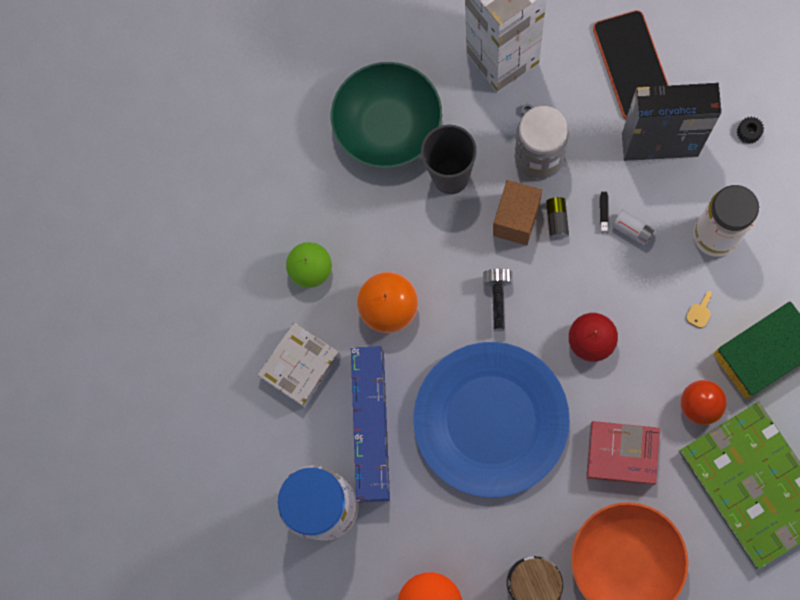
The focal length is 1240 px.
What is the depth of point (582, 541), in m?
1.54
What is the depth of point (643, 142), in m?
1.59
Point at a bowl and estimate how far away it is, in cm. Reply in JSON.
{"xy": [629, 555], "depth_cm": 154.6}
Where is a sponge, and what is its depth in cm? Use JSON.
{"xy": [763, 351], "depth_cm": 155.3}
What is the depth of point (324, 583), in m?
1.57
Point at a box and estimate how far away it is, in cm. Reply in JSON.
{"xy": [517, 212], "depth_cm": 158.7}
